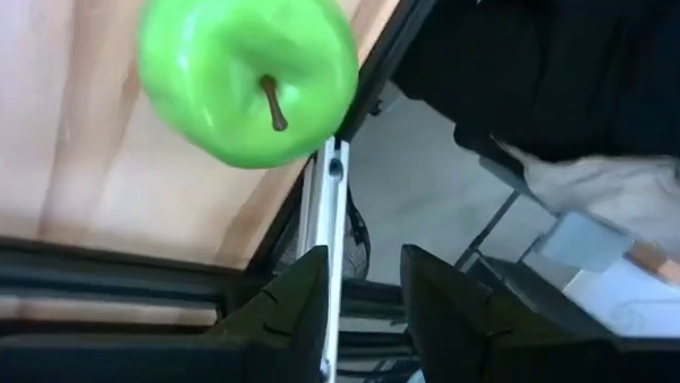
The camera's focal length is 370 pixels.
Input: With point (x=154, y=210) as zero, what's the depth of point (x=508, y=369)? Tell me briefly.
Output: -14.7 cm, approximately.
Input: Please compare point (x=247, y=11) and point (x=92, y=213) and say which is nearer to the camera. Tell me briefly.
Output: Point (x=247, y=11) is in front.
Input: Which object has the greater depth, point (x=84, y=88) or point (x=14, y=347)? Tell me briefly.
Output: My answer is point (x=84, y=88).
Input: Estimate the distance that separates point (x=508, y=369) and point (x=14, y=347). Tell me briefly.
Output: My estimate is 6.1 cm.
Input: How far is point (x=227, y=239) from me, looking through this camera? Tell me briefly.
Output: Looks like 23.4 cm.
